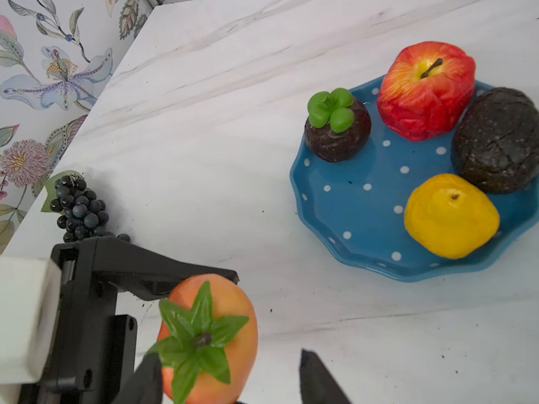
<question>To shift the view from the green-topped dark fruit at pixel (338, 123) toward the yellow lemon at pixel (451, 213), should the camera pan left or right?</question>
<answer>right</answer>
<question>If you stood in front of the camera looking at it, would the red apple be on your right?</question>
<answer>no</answer>
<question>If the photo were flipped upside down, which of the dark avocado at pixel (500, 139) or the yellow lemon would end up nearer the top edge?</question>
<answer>the yellow lemon</answer>
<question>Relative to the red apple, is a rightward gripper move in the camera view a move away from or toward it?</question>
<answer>toward</answer>
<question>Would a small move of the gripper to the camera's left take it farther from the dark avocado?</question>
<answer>yes</answer>
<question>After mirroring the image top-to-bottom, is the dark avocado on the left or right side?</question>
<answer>right</answer>
